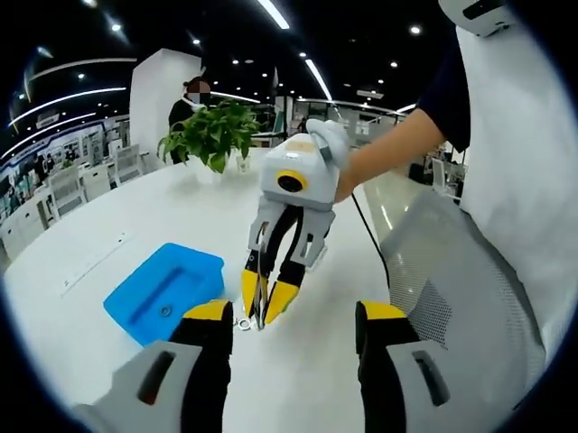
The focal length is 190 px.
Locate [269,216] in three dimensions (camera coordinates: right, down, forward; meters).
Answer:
(-0.025, -0.001, 0.206)

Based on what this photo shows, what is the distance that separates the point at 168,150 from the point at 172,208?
0.735ft

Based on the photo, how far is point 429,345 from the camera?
1.94 inches

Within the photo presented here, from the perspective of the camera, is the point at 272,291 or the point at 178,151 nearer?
the point at 272,291

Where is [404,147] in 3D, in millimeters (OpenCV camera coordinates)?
(160, -102, 228)

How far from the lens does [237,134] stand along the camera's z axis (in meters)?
0.614

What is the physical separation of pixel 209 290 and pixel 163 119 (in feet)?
10.489

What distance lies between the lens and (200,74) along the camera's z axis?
259.0cm

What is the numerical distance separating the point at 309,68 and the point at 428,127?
15.298ft

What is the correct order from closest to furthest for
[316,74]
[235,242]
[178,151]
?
[235,242], [178,151], [316,74]

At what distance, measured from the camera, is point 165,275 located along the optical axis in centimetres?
25.9

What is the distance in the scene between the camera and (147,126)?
210.4 cm

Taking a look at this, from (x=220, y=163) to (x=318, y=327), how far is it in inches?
23.42

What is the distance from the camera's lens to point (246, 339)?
0.195 m

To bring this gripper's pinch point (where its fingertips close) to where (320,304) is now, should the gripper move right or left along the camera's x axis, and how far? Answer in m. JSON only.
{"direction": "right", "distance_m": 0.036}

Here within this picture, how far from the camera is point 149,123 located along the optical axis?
207.6 centimetres

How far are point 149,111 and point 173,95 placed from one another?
49.6cm

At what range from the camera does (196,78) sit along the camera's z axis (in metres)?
1.093

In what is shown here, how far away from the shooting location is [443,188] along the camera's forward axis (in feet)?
5.165

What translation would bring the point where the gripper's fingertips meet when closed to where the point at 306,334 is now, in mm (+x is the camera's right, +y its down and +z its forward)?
(14, 89, 94)

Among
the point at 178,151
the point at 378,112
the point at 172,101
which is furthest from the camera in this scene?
the point at 378,112

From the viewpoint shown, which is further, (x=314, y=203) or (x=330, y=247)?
(x=330, y=247)

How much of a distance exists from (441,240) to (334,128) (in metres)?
0.265

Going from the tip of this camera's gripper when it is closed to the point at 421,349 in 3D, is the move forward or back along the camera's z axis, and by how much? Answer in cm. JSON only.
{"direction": "back", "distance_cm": 6.6}

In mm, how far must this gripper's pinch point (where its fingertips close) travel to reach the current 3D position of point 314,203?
103

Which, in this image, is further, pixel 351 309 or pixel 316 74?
pixel 316 74

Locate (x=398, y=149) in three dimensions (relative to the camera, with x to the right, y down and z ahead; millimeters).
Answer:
(151, -98, 230)
